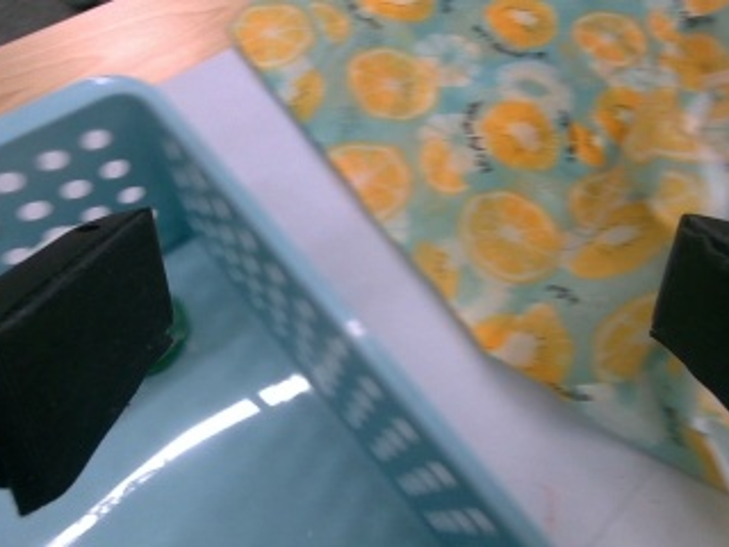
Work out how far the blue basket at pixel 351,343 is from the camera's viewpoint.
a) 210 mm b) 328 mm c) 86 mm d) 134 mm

d

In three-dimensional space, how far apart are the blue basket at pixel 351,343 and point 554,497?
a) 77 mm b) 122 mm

b

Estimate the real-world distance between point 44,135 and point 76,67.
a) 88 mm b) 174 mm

b

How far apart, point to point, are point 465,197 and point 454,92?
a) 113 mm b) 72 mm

b

